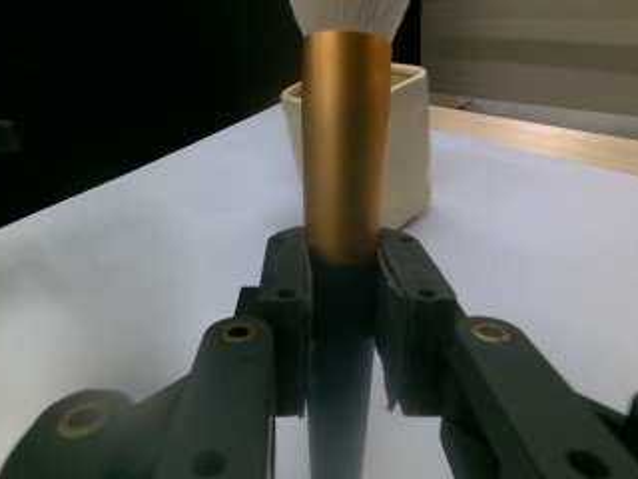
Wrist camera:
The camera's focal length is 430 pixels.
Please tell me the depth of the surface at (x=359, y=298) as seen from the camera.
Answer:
about 0.08 meters
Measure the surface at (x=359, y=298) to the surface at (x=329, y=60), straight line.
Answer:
about 0.04 meters
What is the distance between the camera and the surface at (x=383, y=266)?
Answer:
about 0.08 meters
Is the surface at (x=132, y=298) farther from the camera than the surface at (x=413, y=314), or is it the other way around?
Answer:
the surface at (x=132, y=298)
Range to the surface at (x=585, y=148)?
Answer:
about 0.41 meters
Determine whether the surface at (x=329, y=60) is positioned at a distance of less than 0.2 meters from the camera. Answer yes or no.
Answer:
yes
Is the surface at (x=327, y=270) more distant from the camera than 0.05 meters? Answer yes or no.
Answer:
yes
